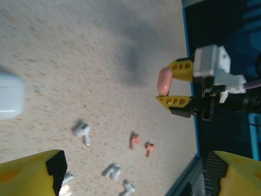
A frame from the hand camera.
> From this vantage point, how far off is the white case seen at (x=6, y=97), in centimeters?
around 15.7cm
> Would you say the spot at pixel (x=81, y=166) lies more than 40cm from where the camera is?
no
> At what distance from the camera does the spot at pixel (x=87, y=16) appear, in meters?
around 0.272m
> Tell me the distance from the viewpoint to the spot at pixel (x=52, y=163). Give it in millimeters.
around 81mm
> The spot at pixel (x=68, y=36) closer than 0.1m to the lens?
no
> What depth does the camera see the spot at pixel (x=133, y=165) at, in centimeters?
around 34.0cm
